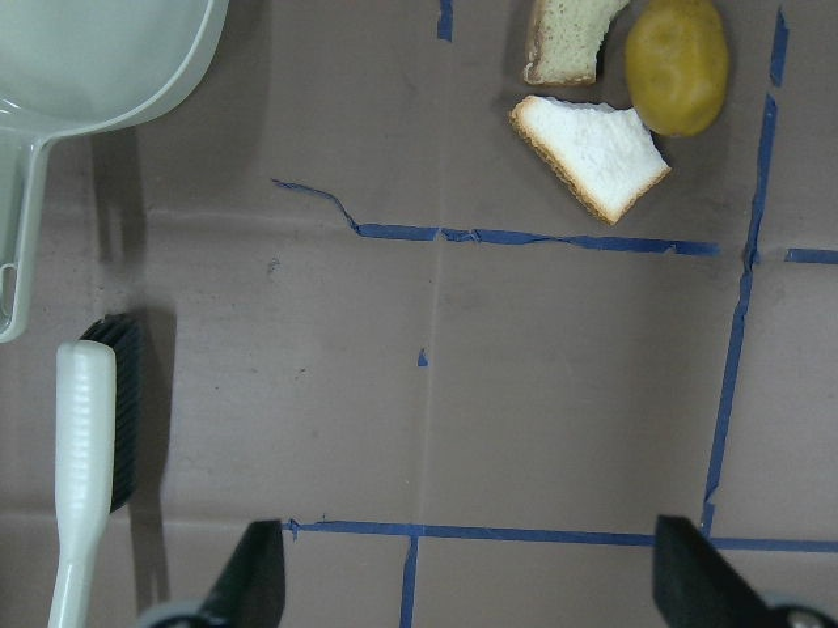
**Would the gripper have to move left or right to meet the brush handle at (85, 365)?**
left

**Is the fingertip distance to the dustpan at (88, 66) shorter than 80 centimeters? Write 1 for yes and 0 for no.**
1

**How much farther forward along the approach axis is the brush handle at (85, 365) than the fingertips?**
24.6 centimeters

